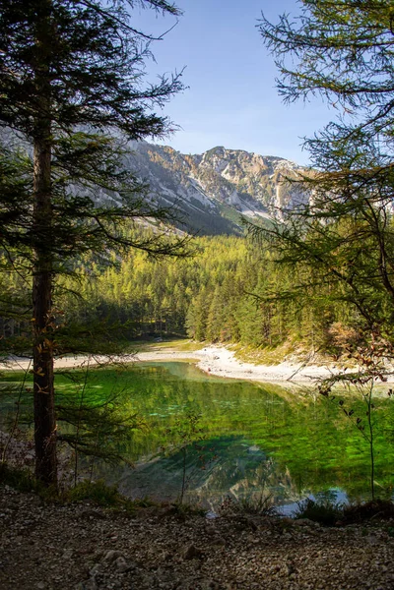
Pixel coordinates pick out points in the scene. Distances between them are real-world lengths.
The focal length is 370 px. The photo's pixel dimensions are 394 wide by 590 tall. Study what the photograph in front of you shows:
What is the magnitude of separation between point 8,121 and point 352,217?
4.11 metres

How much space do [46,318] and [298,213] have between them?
13.4 ft

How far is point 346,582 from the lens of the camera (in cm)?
290

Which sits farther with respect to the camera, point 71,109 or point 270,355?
point 270,355

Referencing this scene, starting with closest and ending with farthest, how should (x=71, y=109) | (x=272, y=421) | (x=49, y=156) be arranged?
(x=71, y=109) < (x=49, y=156) < (x=272, y=421)

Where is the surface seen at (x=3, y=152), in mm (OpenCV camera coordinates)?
(-2455, -1806, 4676)

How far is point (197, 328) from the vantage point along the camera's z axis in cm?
7494

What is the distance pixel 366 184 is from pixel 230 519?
178 inches

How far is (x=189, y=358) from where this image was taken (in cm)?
5922

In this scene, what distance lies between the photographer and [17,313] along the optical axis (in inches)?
223

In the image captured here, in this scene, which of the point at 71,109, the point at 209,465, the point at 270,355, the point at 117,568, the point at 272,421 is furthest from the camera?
the point at 270,355

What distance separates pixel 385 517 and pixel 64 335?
5.09m

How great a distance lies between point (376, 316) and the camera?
5.32 meters

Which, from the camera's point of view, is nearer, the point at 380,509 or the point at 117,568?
the point at 117,568

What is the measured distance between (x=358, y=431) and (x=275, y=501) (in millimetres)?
8455

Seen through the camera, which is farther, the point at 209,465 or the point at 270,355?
the point at 270,355

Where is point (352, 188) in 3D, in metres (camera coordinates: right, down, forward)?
(1.96, -1.35, 4.66)

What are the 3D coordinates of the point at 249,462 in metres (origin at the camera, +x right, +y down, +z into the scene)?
(1.82, 5.80, 12.73)

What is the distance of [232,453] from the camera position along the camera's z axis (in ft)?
45.2

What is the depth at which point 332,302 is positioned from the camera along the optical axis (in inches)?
208

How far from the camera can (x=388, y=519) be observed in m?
4.70

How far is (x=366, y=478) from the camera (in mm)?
10898

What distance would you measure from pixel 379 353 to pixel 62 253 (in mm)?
4216
